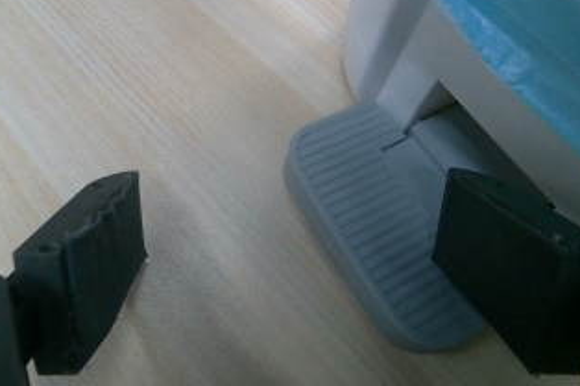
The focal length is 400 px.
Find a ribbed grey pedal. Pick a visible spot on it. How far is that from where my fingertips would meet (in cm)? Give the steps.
Where the fingertips would meet: at (284, 187), depth ≈ 11.2 cm
Ribbed grey pedal: at (362, 176), depth ≈ 11.6 cm
Ahead = object depth − fingertip depth = 11.6 − 11.2 = 0.4 cm
Right of the fingertips ≈ 2.3 cm
Down from the fingertips ≈ -0.3 cm
Distance = √(ahead² + right² + down²) = √(0.4² + 2.3² + (-0.3)²) = 2.4 cm
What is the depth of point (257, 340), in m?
0.100
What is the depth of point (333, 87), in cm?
14.6
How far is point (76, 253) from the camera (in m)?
0.062
